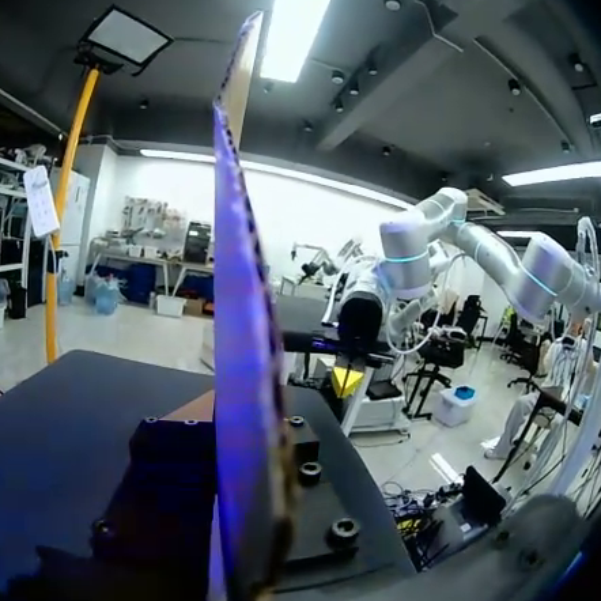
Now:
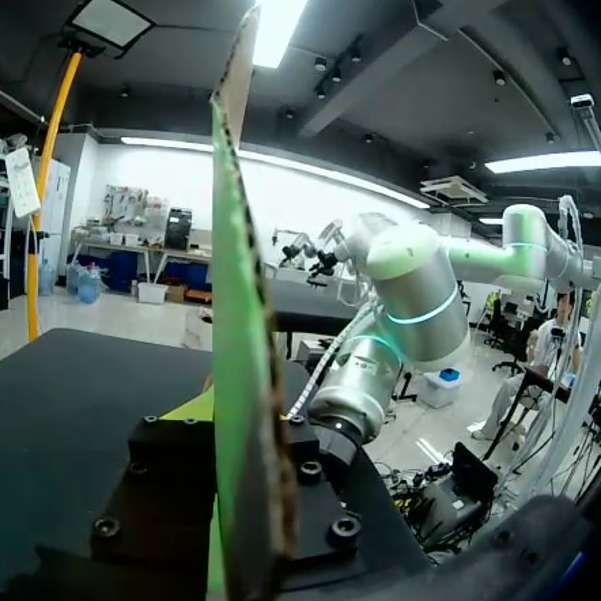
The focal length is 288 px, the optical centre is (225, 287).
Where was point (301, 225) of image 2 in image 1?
[318, 239]
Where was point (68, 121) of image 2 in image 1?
[87, 132]
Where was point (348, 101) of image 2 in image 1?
[366, 114]
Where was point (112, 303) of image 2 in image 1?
[129, 315]
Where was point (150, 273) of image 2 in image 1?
[168, 286]
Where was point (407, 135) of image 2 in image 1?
[424, 147]
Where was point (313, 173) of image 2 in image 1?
[331, 187]
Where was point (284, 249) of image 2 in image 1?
[304, 267]
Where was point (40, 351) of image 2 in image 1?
[58, 374]
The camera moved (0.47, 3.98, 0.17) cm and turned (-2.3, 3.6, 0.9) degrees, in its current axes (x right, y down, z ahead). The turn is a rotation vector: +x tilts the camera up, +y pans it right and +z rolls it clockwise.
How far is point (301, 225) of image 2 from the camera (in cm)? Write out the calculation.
In image 1: (318, 239)
Lens distortion: small
Without the rotation = (318, 239) rotated by (2.3, -3.6, -0.9) degrees = (298, 227)
Shift in x = 298 − 301 = -3 px, too small to triangulate
Depth ≈ 487.5 cm
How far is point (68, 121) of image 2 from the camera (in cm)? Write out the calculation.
In image 1: (87, 132)
Lens distortion: too large to triangulate
Depth ≈ 372.7 cm
